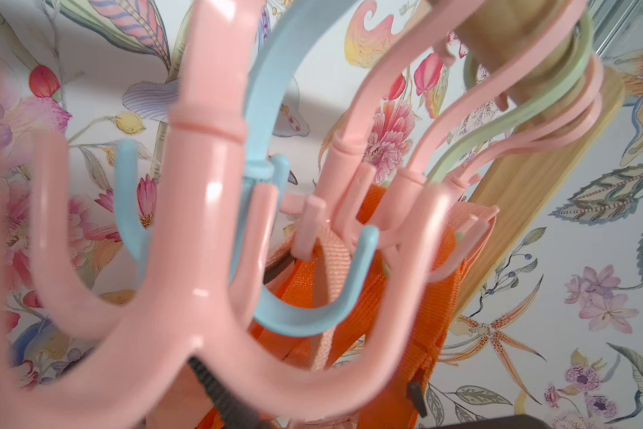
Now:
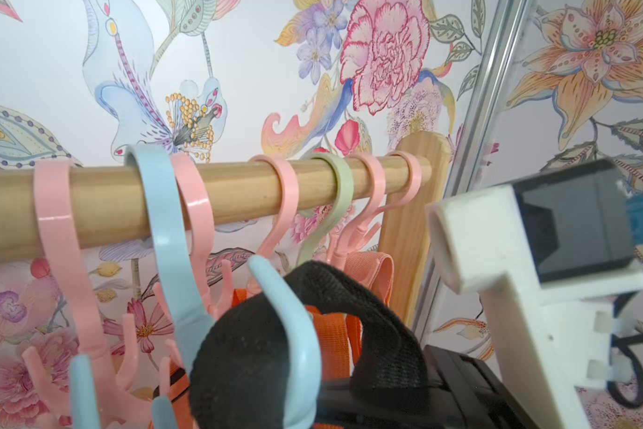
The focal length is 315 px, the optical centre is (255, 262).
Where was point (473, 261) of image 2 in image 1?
moved
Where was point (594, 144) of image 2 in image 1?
out of view
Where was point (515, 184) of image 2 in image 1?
moved
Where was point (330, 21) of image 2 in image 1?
out of view
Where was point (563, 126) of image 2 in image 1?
[634, 140]
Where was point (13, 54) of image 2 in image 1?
out of view
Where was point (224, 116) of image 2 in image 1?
out of view
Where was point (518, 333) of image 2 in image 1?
moved
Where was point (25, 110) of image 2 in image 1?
out of view
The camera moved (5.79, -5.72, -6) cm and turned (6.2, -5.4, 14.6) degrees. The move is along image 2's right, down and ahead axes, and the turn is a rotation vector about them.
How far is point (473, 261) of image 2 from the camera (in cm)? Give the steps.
Same point in image 1: it moved, so can't triangulate
Estimated depth ≈ 10.2 cm
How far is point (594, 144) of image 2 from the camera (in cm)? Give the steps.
Same point in image 1: out of view, so can't triangulate
Estimated depth ≈ 45.6 cm
